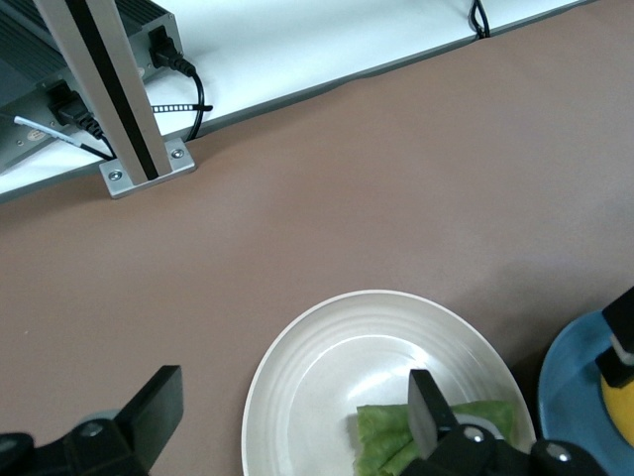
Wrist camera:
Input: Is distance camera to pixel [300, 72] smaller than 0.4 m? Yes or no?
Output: No
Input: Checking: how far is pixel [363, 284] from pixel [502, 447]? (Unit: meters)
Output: Around 0.230 m
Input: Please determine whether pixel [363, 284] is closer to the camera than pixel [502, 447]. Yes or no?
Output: No
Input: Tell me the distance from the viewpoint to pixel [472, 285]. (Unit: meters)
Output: Around 0.341 m
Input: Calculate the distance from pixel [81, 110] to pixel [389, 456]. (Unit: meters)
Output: Around 0.410 m
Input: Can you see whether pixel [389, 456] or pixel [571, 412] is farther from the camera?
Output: Pixel [571, 412]
